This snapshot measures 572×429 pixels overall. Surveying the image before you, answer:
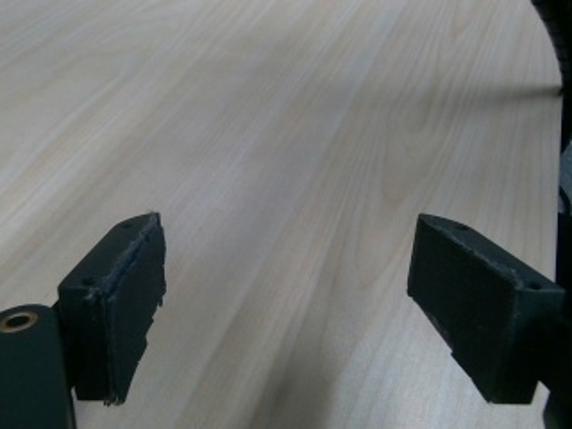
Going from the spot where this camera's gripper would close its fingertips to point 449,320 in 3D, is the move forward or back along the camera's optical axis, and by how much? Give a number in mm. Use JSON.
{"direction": "back", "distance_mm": 25}

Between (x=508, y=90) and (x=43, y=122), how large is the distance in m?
0.254

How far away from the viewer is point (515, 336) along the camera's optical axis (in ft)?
0.236

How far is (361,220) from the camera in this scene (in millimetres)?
170

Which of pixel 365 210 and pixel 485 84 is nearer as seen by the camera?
pixel 365 210

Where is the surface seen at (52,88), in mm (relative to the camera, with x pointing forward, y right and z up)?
(197, -125, 68)

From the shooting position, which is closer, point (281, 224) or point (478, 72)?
point (281, 224)

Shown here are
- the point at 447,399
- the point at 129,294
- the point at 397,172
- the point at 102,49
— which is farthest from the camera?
the point at 102,49

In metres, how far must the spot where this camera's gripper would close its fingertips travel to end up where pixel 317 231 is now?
0.052

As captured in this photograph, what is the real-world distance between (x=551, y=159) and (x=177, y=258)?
18.7 centimetres

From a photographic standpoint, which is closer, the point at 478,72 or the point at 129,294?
the point at 129,294

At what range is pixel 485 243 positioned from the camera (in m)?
0.087

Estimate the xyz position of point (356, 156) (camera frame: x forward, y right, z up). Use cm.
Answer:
(19.1, 3.4, 2.8)

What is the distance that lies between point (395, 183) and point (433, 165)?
0.94 inches

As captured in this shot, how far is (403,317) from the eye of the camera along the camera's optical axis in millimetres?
147

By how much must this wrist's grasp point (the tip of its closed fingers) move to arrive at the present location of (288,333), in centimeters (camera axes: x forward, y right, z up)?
(2.4, 0.1, -3.5)

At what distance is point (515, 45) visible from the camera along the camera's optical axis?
26.2cm

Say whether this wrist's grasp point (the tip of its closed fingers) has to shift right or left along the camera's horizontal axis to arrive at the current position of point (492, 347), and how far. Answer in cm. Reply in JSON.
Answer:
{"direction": "right", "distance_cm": 3.8}

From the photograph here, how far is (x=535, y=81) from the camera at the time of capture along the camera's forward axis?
241mm

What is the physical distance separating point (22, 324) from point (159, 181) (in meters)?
0.113

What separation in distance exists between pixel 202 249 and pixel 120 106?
0.318 feet

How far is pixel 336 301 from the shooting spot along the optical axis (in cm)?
14.7

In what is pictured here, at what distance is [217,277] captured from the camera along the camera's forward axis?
147 millimetres

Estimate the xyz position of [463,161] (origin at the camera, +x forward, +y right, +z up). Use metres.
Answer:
(0.196, 0.086, 0.026)

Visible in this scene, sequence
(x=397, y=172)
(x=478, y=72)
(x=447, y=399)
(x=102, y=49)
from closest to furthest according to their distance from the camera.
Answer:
(x=447, y=399), (x=397, y=172), (x=102, y=49), (x=478, y=72)

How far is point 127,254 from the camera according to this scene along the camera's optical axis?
0.077 metres

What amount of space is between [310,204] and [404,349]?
68mm
